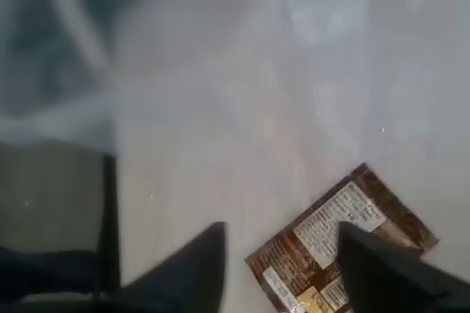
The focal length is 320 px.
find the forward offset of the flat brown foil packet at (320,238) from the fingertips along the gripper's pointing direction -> about 0.130 m
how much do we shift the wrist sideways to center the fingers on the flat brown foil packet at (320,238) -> right: 0.042 m
